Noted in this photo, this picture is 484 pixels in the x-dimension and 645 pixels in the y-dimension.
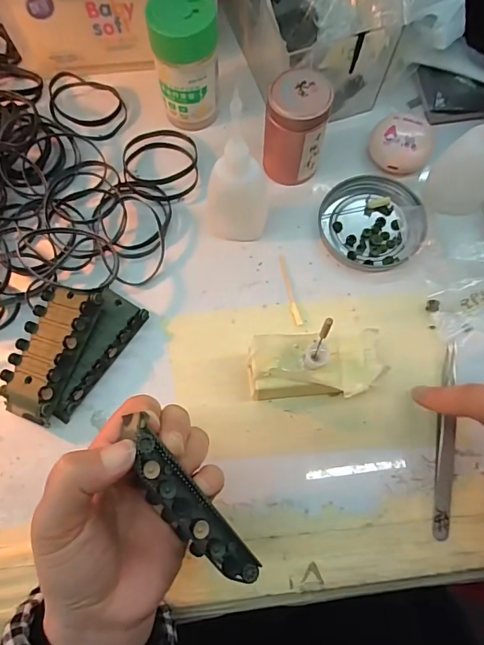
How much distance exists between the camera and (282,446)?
279 millimetres

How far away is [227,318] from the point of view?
1.037 ft

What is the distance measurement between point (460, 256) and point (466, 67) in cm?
17.3

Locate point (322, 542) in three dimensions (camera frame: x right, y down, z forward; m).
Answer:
(0.052, 0.141, 0.255)

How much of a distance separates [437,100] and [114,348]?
0.34 m

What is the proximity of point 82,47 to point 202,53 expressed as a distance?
0.408ft

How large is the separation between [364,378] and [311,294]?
0.08 m

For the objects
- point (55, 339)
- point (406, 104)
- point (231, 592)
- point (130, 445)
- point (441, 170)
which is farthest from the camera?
point (406, 104)

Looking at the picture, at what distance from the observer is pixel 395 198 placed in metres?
0.35

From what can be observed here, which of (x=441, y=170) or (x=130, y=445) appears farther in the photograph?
(x=441, y=170)

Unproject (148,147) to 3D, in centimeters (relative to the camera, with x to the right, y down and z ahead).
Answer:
(-7.9, -14.3, 36.9)

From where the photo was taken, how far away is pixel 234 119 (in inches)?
15.32

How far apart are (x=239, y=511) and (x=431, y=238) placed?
0.24m

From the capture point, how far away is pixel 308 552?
25.2cm

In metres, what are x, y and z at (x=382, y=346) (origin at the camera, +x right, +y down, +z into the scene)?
(0.101, 0.019, 0.307)

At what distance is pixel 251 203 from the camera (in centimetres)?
30.7

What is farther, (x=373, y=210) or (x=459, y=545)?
(x=373, y=210)

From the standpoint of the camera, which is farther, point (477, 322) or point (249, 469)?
point (477, 322)

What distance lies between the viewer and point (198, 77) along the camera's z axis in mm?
342

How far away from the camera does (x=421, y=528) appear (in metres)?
0.26

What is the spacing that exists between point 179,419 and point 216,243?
16.7 cm

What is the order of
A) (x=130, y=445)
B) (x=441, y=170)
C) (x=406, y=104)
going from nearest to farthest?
(x=130, y=445) → (x=441, y=170) → (x=406, y=104)

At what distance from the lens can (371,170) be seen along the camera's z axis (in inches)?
14.16
